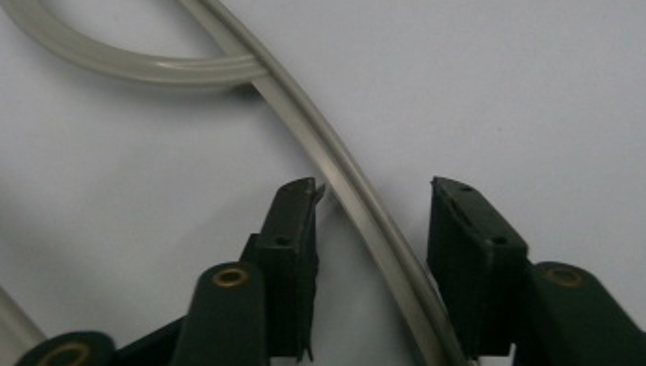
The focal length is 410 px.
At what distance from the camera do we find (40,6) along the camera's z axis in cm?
12.5

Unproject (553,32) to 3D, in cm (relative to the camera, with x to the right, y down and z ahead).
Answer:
(7.8, -5.1, 13.5)

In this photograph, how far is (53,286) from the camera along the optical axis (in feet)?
0.351

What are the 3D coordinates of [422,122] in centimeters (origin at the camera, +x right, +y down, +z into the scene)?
(3.0, -1.8, 12.3)

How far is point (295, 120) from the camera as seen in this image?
0.371 ft

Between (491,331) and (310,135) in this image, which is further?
(310,135)

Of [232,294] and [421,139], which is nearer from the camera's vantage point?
[232,294]

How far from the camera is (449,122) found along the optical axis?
0.403 ft

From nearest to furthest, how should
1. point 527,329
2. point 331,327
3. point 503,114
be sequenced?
point 527,329 < point 331,327 < point 503,114

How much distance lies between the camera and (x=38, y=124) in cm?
12.3

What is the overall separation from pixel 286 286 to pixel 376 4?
0.106 metres

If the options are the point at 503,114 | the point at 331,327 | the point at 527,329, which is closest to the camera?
the point at 527,329

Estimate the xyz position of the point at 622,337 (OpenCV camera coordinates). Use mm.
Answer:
(41, 21, 53)

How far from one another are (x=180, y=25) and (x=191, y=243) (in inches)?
2.89

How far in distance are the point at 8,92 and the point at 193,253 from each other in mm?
80

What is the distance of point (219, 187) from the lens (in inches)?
4.58

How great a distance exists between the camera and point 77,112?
0.125m

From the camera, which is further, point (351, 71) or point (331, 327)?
point (351, 71)

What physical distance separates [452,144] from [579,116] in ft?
0.138

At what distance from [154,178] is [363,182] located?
6.0 centimetres

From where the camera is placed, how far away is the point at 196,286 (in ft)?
0.221

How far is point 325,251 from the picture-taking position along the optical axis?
0.361 ft

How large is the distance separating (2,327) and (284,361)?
59mm
